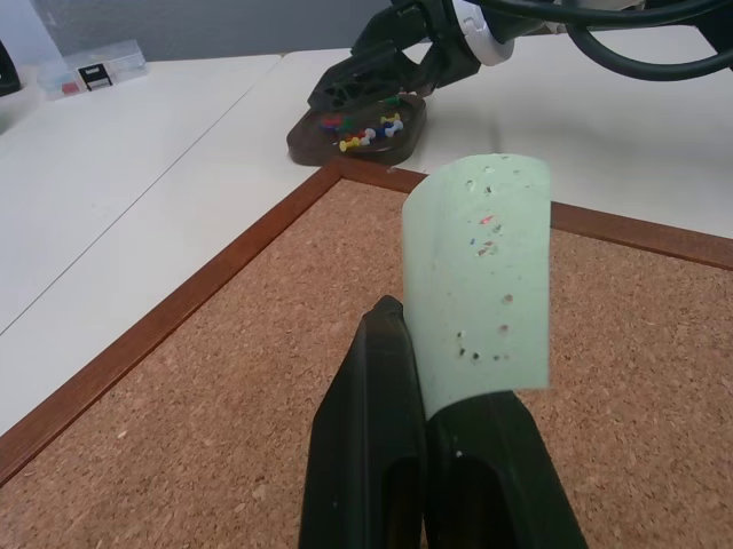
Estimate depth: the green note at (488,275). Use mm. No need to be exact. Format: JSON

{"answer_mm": 66}

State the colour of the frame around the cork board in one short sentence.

The frame is reddish brown.

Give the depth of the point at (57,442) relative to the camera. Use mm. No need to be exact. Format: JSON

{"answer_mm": 161}

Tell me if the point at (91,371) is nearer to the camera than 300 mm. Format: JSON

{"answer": true}

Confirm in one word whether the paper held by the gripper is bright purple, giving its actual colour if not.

Green

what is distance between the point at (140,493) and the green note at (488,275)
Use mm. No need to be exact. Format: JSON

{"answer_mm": 138}

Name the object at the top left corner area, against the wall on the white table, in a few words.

A clear plastic box

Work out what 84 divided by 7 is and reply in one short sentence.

84 divided by 7 is 12.

